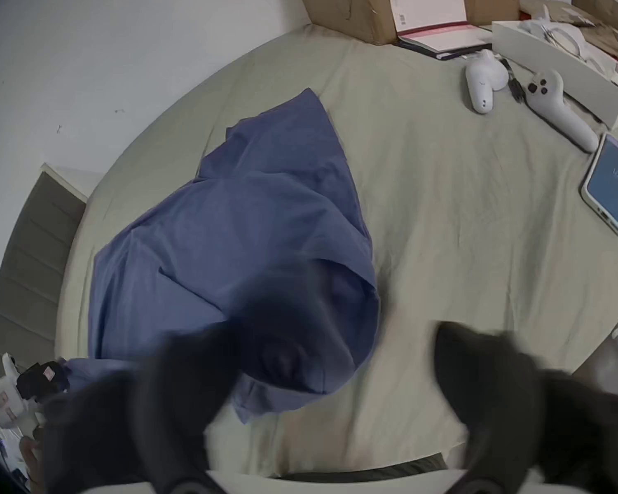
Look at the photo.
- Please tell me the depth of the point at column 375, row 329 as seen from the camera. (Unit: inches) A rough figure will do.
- roughly 6 in
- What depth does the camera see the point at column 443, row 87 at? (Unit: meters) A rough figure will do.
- roughly 0.24 m
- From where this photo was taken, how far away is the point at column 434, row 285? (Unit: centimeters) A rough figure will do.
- roughly 16 cm
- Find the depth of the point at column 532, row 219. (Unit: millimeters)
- roughly 136 mm
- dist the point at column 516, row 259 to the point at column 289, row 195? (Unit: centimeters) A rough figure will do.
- roughly 21 cm
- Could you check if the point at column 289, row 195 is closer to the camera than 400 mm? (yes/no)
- yes
